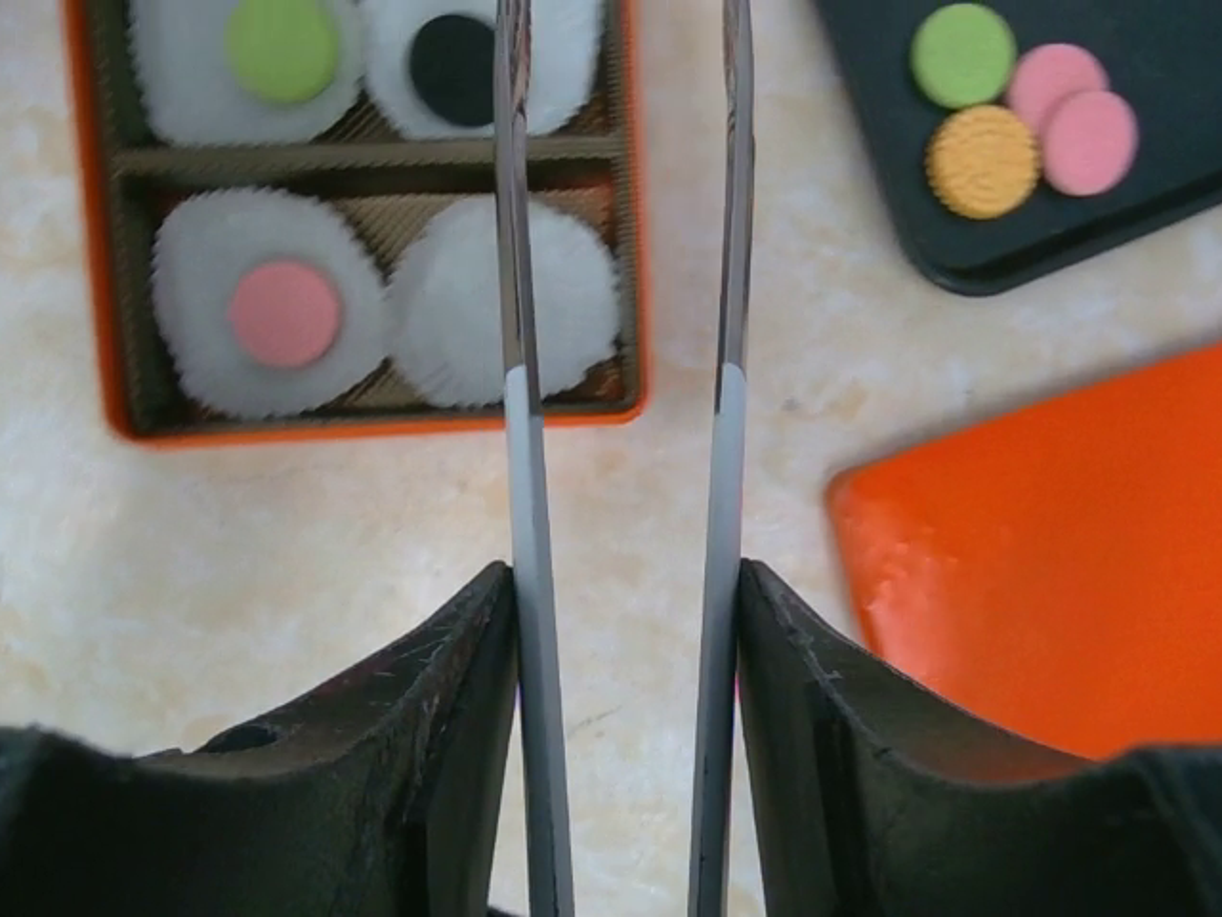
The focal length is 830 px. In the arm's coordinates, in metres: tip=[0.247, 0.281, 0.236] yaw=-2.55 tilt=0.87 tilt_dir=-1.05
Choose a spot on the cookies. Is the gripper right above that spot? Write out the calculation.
Cookies: pixel (1089, 142)
Where the gripper would land: (596, 510)
Offset right in the picture ≈ 0.218 m
Offset up in the picture ≈ 0.165 m
Picture right, in the arm's axes = (cos(yaw), sin(yaw)) = (cos(-2.55), sin(-2.55)) = (-0.830, -0.558)
Picture up, in the arm's axes = (-sin(yaw), cos(yaw)) = (0.558, -0.830)
Move = offset right × picture right + offset up × picture up = 0.218 × (-0.830, -0.558) + 0.165 × (0.558, -0.830) = (-0.089, -0.259) m
Target = tip + move = (0.247, 0.281) + (-0.089, -0.259) = (0.158, 0.022) m
Distance to move = √((-0.089)² + (-0.259)²) = 0.274 m
Lined up (within 0.02 m)? 0.274 ≥ 0.02, so no
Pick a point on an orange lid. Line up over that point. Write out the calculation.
Orange lid: pixel (1179, 535)
Where the gripper would land: (596, 510)
Offset right in the picture ≈ 0.278 m
Offset up in the picture ≈ -0.013 m
Picture right, in the arm's axes = (cos(yaw), sin(yaw)) = (cos(-2.55), sin(-2.55)) = (-0.830, -0.558)
Picture up, in the arm's axes = (-sin(yaw), cos(yaw)) = (0.558, -0.830)
Move = offset right × picture right + offset up × picture up = 0.278 × (-0.830, -0.558) + (-0.013) × (0.558, -0.830) = (-0.238, -0.144) m
Target = tip + move = (0.247, 0.281) + (-0.238, -0.144) = (0.009, 0.137) m
Distance to move = √((-0.238)² + (-0.144)²) = 0.278 m
Lined up before moving (within 0.02 m)? 0.278 ≥ 0.02, so no
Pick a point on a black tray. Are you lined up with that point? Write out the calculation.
Black tray: pixel (1217, 48)
Where the gripper would land: (596, 510)
Offset right in the picture ≈ 0.287 m
Offset up in the picture ≈ 0.216 m
Picture right, in the arm's axes = (cos(yaw), sin(yaw)) = (cos(-2.55), sin(-2.55)) = (-0.830, -0.558)
Picture up, in the arm's axes = (-sin(yaw), cos(yaw)) = (0.558, -0.830)
Move = offset right × picture right + offset up × picture up = 0.287 × (-0.830, -0.558) + 0.216 × (0.558, -0.830) = (-0.118, -0.339) m
Target = tip + move = (0.247, 0.281) + (-0.118, -0.339) = (0.129, -0.058) m
Distance to move = √((-0.118)² + (-0.339)²) = 0.359 m
Lined up (within 0.02 m)? 0.359 ≥ 0.02, so no
